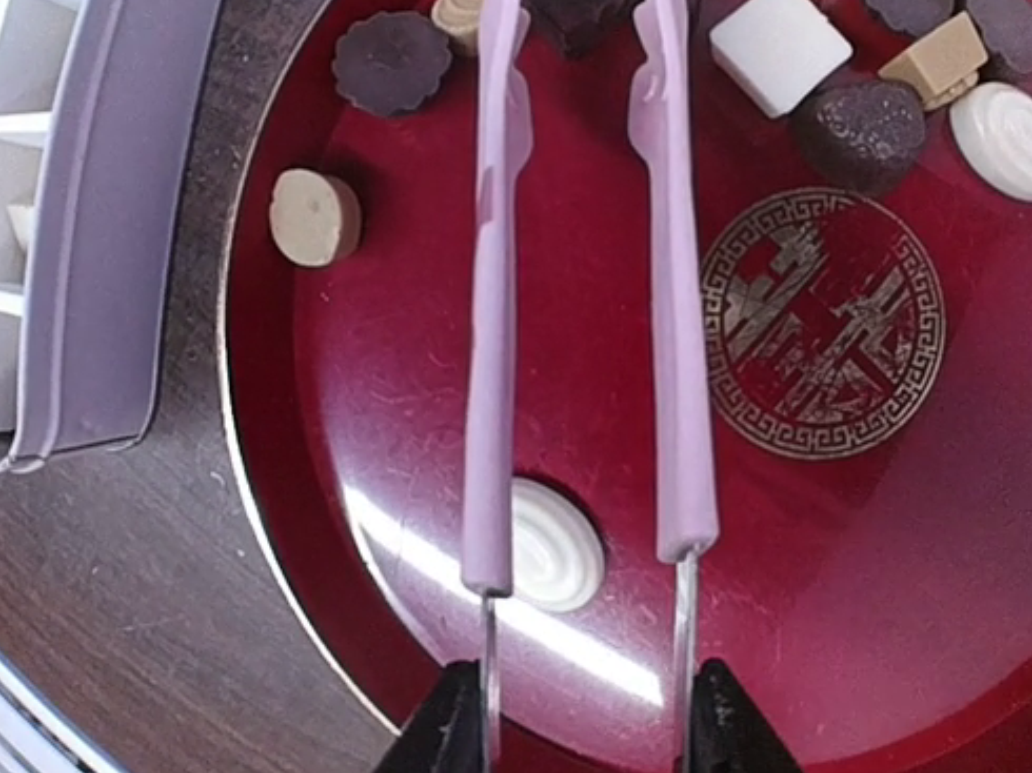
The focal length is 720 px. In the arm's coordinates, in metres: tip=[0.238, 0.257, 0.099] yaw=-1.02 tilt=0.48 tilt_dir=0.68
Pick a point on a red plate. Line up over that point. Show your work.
Red plate: pixel (940, 603)
Where the gripper would land: (608, 547)
Offset right in the image ≈ 0.094 m
Offset up in the image ≈ -0.025 m
Image right, in the arm's axes = (cos(yaw), sin(yaw)) = (cos(-1.02), sin(-1.02)) = (0.523, -0.852)
Image up, in the arm's axes = (-sin(yaw), cos(yaw)) = (0.852, 0.523)
Move = offset right × image right + offset up × image up = 0.094 × (0.523, -0.852) + (-0.025) × (0.852, 0.523) = (0.028, -0.093) m
New position = tip + move = (0.238, 0.257) + (0.028, -0.093) = (0.266, 0.164) m
Distance to move = √(0.028² + (-0.093)²) = 0.097 m
Already lined up (within 0.02 m)? 0.097 ≥ 0.02, so no
